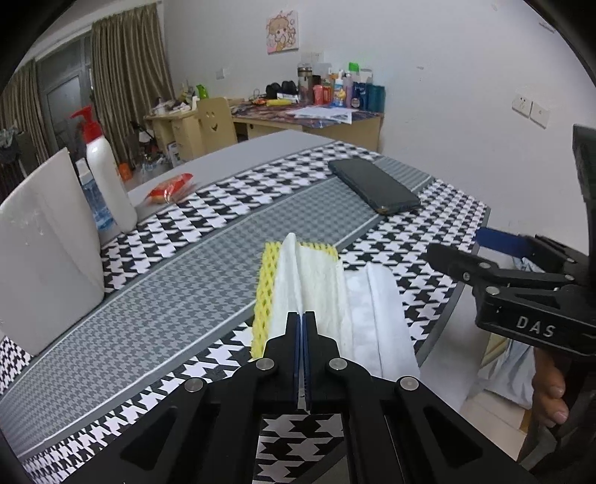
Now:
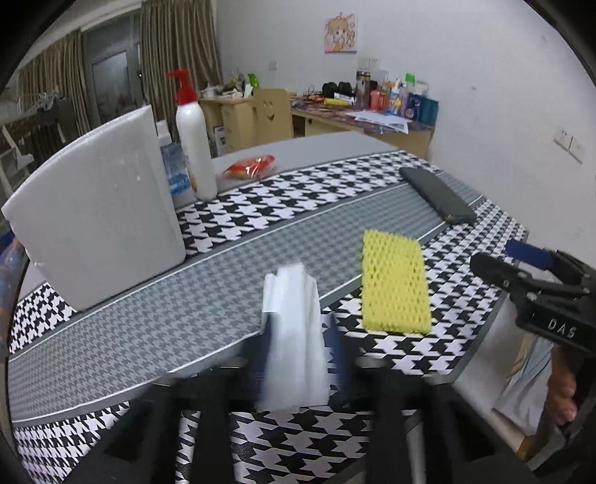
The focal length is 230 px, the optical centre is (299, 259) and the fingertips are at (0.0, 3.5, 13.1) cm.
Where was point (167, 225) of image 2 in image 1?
[77, 270]
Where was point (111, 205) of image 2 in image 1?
[29, 261]
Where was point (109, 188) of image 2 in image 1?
[22, 246]
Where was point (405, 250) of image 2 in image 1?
[314, 260]
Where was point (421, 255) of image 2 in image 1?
[338, 262]
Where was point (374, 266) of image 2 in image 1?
[269, 288]
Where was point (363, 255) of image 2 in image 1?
[259, 275]
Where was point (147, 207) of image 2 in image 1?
[56, 258]
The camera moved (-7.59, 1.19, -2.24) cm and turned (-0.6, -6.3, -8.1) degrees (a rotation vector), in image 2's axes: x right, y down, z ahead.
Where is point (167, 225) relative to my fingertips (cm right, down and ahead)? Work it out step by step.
Match in image 1: (77, 270)
Lens distortion: too large to triangulate
Depth ~ 18.9 cm
Right of the camera ~ -12.4 cm
Down from the camera ~ -3.2 cm
From the fingertips = (right, down, depth) - fingertips = (-12.4, -3.2, 18.9) - (0.0, 3.5, 13.1) = (-12.4, -6.7, 5.8) cm
Would closing now pinch that exact spot? no
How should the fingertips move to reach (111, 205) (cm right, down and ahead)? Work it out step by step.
Match in image 1: (29, 261)
Lens distortion: too large to triangulate
Depth ~ 14.1 cm
Right of the camera ~ -15.8 cm
Down from the camera ~ -4.5 cm
From the fingertips = (right, down, depth) - fingertips = (-15.8, -4.5, 14.1) - (0.0, 3.5, 13.1) = (-15.8, -8.0, 1.0) cm
Would closing now pinch that exact spot? no
